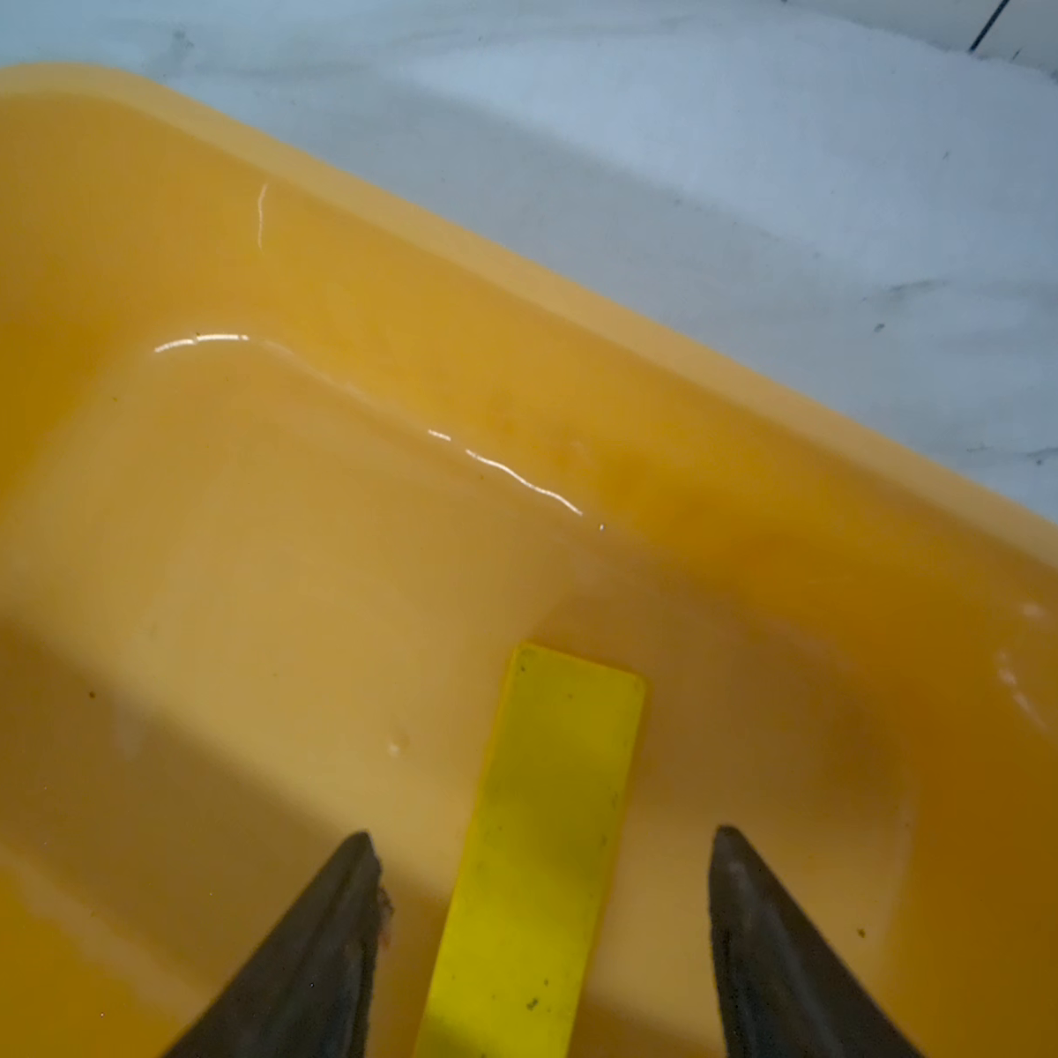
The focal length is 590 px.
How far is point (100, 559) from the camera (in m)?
0.15
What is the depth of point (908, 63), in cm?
17.1
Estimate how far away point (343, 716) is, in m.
0.14
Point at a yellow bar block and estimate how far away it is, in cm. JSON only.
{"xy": [535, 872], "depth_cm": 12.3}
